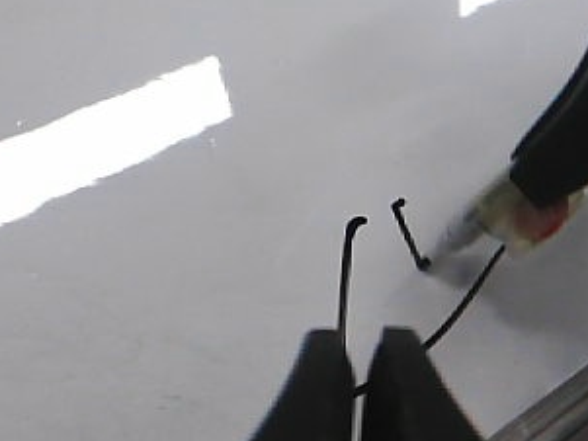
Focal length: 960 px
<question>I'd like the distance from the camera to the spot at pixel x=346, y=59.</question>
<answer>0.498 m.</answer>
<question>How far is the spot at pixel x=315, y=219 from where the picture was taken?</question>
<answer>Around 0.449 m.</answer>
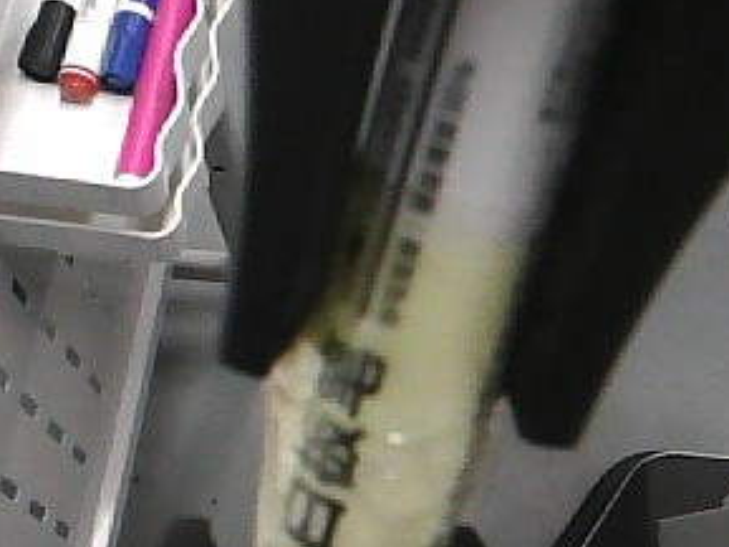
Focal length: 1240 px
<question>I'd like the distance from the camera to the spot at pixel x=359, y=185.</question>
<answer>0.087 m.</answer>
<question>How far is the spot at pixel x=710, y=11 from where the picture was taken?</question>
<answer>Around 0.080 m.</answer>
